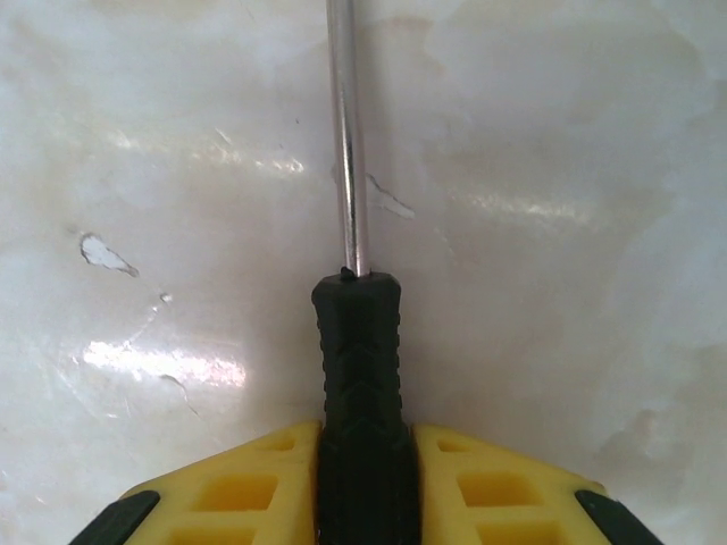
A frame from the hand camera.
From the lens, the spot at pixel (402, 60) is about 7.8 centimetres away.
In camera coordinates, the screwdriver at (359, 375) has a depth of 7.7 centimetres.
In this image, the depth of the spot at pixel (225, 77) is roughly 7.9 centimetres.
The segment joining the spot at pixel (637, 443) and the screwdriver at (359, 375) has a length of 6.4 centimetres.
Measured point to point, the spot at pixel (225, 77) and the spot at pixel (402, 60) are 3.1 centimetres apart.
